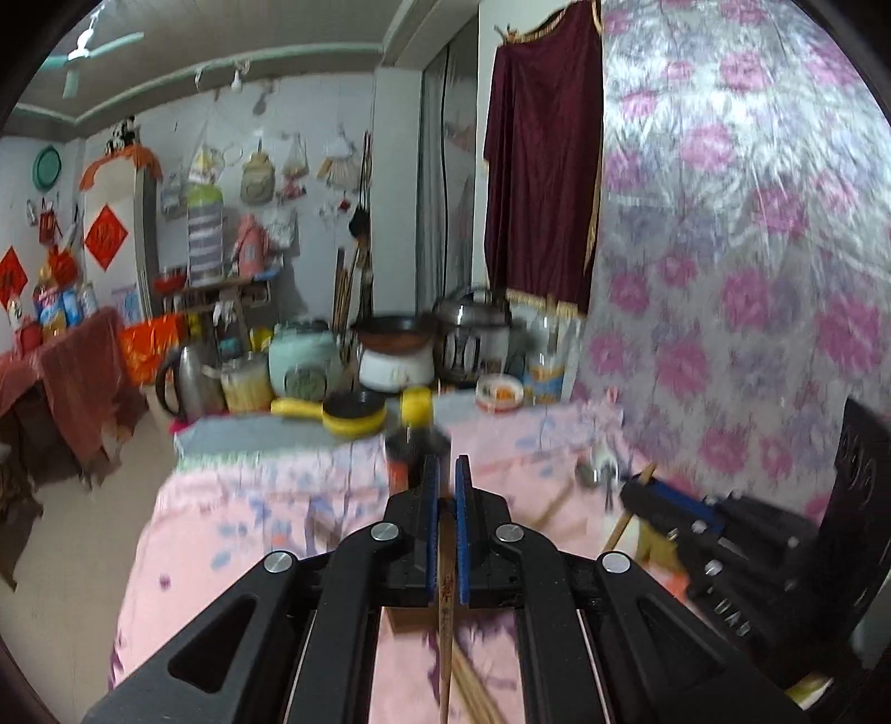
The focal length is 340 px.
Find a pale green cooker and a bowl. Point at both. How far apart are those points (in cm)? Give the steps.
Pale green cooker: pixel (303, 361), depth: about 84.1 cm
Bowl: pixel (499, 390), depth: about 86.2 cm
Offset across the image: about 51.3 cm
Depth offset = 86.2 - 84.1 = 2.1 cm
Straight-line distance = sqrt(offset across the image^2 + depth offset^2) = sqrt(51.3^2 + 2.1^2) = 51.3 cm
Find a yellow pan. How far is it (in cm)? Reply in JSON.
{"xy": [353, 415], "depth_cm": 75.5}
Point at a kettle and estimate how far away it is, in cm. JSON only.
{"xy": [186, 379], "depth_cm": 75.8}
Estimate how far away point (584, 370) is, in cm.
83.6
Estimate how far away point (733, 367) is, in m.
0.435
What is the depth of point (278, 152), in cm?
174.1
